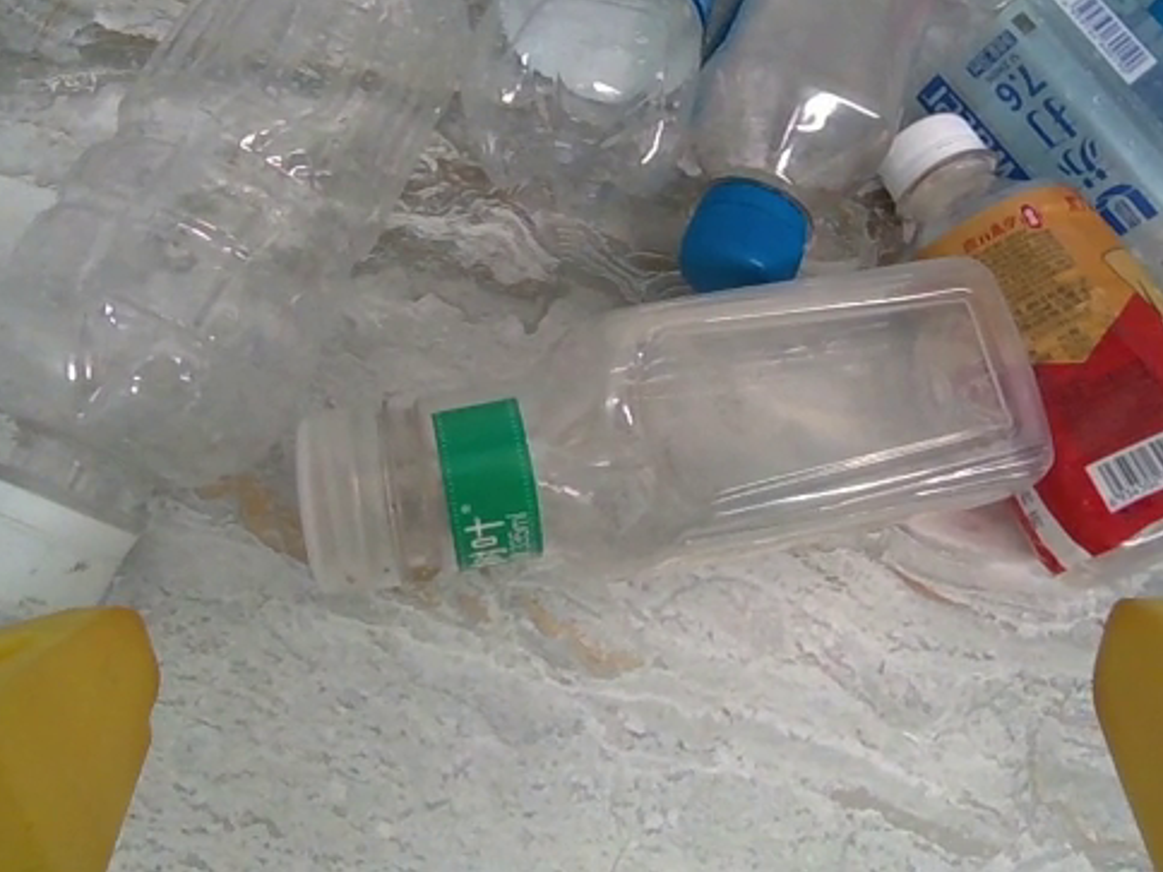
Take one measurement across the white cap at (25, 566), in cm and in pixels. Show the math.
Actual span ≈ 2.1 cm
Edge pixels: (7, 609), (53, 503)
Span in pixels = √((53 − 7)² + (609 − 503)²) = 116 px
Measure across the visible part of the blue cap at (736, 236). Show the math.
Actual span ≈ 3.2 cm
Edge pixels: (683, 236), (808, 236)
Span in pixels = 808 − 683 = 125 px
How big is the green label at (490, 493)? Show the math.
Actual span ≈ 3.3 cm
Edge pixels: (474, 407), (504, 561)
Span in pixels = √((504 − 474)² + (561 − 407)²) = 157 px
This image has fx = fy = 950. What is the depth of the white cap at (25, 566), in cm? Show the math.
Distance from the camera = focal length × actual span / span in pixels = 950 × 2.1 / 116 = 17.2 cm
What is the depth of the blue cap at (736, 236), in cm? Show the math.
Distance from the camera = focal length × actual span / span in pixels = 950 × 3.2 / 125 = 24.3 cm
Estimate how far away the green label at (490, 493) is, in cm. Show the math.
Distance from the camera = focal length × actual span / span in pixels = 950 × 3.3 / 157 = 20.0 cm
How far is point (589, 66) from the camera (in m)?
0.223
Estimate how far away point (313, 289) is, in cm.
20.8
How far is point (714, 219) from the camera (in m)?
0.238
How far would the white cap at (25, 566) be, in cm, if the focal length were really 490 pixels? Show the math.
Distance from the camera = focal length × actual span / span in pixels = 490 × 2.1 / 116 = 8.9 cm
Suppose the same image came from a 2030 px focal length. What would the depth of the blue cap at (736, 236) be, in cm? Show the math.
Distance from the camera = focal length × actual span / span in pixels = 2030 × 3.2 / 125 = 52.0 cm
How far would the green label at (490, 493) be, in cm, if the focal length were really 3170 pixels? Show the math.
Distance from the camera = focal length × actual span / span in pixels = 3170 × 3.3 / 157 = 66.6 cm
